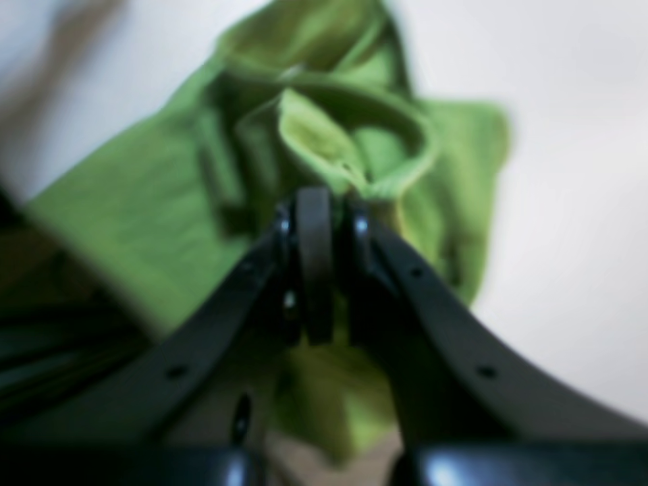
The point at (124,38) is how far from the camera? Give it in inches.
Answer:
8.3 in.
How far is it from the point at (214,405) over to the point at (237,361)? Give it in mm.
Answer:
10 mm.
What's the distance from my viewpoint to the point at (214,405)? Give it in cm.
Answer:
6.0 cm.
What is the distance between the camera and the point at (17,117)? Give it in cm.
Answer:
19.9 cm.
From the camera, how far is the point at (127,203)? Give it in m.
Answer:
0.180 m.
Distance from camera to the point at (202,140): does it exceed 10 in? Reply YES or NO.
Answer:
NO.
